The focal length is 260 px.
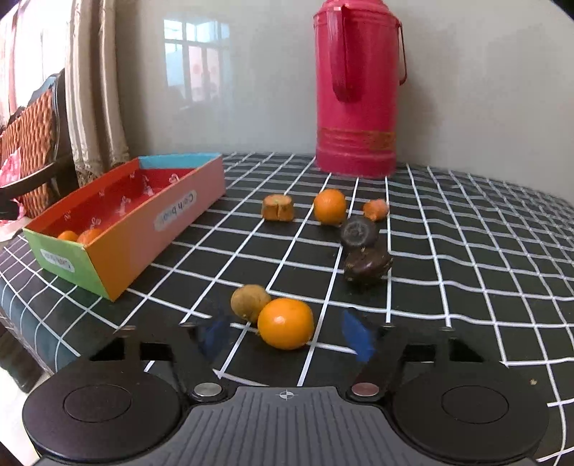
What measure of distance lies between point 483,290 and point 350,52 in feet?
1.14

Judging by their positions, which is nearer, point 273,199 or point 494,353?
point 494,353

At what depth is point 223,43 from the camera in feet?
1.55

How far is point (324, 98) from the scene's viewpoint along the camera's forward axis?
38.2cm

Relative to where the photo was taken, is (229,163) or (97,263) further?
(229,163)

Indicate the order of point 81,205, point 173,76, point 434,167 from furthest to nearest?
point 173,76
point 434,167
point 81,205

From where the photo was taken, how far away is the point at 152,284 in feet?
0.69

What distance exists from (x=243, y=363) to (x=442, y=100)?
56.1 cm

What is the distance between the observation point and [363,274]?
19.0 cm

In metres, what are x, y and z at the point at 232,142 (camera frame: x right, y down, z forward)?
(-0.127, -0.249, 0.596)

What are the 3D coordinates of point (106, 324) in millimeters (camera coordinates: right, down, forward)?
(-140, 61, 170)

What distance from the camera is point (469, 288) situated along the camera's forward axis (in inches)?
7.41

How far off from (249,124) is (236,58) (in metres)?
0.17

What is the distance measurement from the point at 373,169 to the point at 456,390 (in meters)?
0.40

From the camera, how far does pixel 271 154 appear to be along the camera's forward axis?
0.55m

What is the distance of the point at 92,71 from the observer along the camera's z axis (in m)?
0.47

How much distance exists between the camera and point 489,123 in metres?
0.39

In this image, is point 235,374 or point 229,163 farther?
point 229,163

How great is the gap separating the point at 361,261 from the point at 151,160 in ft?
1.18

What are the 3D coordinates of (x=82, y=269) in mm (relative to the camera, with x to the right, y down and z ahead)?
(-169, 18, 176)

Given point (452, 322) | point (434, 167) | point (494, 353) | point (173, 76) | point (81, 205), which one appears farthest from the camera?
point (173, 76)

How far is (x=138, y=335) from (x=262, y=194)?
0.31m

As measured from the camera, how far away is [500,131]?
0.39 metres
